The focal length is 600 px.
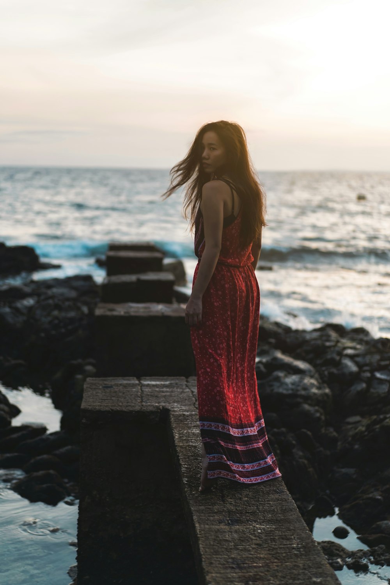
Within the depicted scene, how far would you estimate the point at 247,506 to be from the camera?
103 inches

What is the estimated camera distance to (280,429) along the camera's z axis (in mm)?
5105

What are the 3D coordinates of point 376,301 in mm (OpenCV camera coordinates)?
(4190, 203, 13883)

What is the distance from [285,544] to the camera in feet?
7.72

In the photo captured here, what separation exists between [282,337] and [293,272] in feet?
35.4

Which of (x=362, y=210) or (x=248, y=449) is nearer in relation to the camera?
(x=248, y=449)

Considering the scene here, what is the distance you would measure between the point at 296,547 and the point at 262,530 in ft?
0.52

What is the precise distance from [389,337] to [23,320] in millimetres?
6288

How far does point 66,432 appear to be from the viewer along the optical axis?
542cm

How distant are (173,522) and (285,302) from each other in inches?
412

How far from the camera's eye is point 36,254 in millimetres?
17250

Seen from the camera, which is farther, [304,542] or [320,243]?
[320,243]

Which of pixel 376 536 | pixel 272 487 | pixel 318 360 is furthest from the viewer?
pixel 318 360

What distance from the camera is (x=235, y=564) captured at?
7.23 ft

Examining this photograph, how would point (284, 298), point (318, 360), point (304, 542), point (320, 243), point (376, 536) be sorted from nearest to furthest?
1. point (304, 542)
2. point (376, 536)
3. point (318, 360)
4. point (284, 298)
5. point (320, 243)

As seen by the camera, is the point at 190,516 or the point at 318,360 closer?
the point at 190,516

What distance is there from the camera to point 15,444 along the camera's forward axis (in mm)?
5328

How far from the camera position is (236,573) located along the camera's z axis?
2148mm

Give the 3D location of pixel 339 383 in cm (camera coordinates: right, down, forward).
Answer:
(158, 100, 657)

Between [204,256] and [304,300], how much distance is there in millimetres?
11492

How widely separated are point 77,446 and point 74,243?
1849 centimetres

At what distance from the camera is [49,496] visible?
4504 millimetres

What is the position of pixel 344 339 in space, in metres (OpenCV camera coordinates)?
(2.23, 0.70, 8.95)
